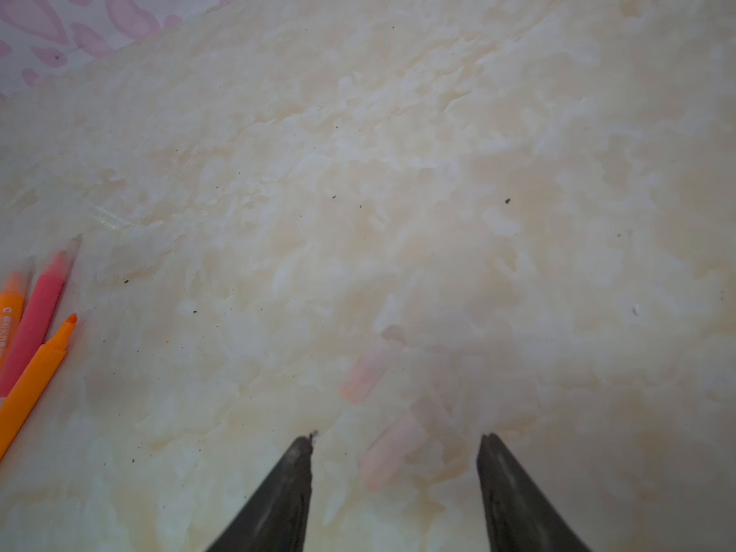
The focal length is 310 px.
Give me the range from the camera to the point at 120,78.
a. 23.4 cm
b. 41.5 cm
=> b.
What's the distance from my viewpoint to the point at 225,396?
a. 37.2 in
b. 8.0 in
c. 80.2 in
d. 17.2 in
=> b.
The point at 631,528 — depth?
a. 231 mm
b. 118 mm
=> b.
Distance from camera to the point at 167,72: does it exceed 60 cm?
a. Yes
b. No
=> b.
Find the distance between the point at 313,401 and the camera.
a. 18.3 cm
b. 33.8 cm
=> a.
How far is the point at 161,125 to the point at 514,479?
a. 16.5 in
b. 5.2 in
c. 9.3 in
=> a.
